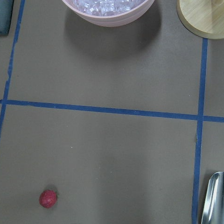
From the image, the width of the strawberry near (47, 199) is estimated at 32 mm.
